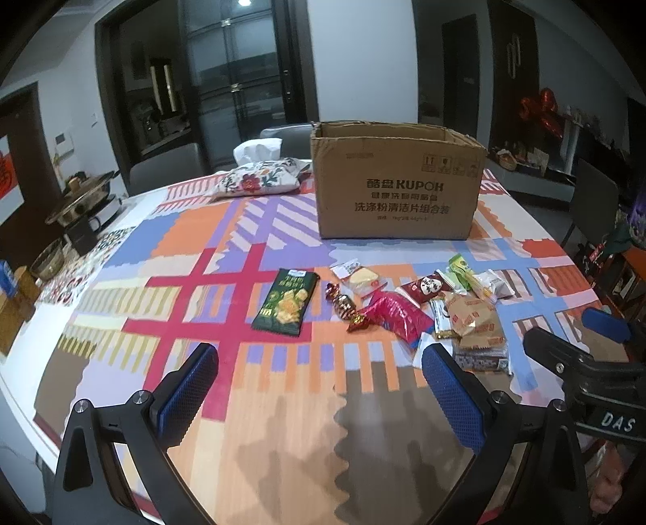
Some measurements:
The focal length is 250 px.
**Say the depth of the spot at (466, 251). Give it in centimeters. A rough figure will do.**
32 centimeters from the camera.

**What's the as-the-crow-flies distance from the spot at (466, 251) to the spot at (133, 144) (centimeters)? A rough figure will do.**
I get 227 centimeters.

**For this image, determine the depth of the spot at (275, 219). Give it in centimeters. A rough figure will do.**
Depth: 43 centimeters.

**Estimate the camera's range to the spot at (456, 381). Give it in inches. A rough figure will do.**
It's 3 inches away.

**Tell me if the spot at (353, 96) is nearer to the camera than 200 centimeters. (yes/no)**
yes

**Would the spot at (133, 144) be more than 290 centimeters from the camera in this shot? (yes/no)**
no

